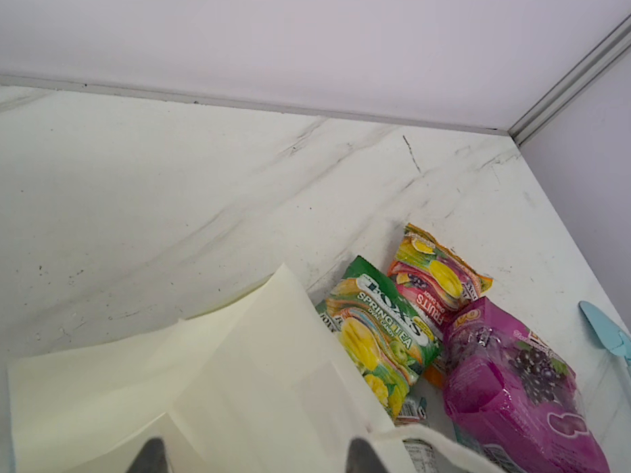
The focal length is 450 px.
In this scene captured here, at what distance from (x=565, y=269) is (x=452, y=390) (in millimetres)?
392

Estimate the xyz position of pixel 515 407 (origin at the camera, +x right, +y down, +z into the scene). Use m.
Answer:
(0.174, 0.141, 0.442)

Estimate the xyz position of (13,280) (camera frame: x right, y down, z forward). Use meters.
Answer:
(-0.273, 0.037, 0.383)

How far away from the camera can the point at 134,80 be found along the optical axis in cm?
56.3

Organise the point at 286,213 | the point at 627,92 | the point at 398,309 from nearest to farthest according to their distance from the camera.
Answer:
the point at 398,309 < the point at 286,213 < the point at 627,92

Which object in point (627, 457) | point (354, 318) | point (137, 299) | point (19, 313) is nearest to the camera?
point (19, 313)

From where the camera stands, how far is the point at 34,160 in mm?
445

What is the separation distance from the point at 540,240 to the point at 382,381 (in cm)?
45.1

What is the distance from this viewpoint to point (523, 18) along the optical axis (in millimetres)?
701

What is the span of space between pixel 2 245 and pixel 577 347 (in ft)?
2.393

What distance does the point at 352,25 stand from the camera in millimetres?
605

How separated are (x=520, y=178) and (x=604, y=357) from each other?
0.299 meters

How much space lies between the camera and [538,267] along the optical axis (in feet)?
2.449

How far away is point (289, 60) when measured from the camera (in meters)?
0.619

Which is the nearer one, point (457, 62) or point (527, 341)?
point (527, 341)

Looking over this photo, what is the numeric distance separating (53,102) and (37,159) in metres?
0.082

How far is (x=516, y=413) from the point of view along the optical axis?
0.441 m

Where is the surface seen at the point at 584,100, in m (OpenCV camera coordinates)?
(0.476, -0.233, 0.868)

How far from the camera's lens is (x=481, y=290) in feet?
2.043

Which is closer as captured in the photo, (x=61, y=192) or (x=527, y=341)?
(x=61, y=192)

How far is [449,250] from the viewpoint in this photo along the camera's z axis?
2.044 feet

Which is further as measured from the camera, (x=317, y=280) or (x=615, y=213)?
(x=615, y=213)

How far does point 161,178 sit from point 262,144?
154 mm
